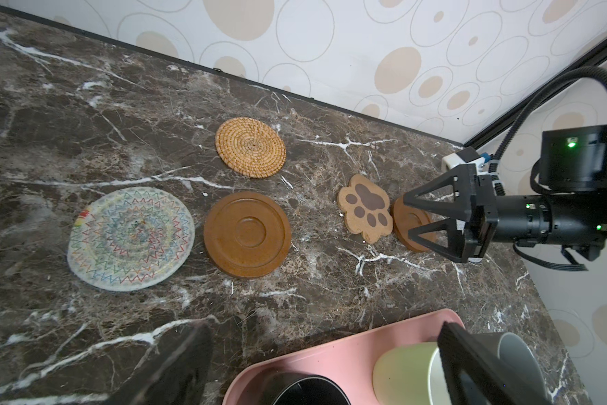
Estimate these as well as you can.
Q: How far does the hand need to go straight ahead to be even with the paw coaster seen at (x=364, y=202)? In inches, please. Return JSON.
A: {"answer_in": 12.4}
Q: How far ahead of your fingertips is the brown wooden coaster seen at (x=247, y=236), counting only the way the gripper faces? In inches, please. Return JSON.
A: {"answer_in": 7.4}
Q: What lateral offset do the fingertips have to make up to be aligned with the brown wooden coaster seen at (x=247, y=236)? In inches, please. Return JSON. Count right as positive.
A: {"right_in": -3.9}
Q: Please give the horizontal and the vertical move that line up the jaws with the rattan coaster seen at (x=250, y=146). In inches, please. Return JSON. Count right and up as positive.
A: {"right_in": -4.5, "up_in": 0.2}
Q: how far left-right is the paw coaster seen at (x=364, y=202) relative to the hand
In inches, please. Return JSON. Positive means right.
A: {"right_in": 2.9}
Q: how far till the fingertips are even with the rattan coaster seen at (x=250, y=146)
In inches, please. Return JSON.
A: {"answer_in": 11.8}
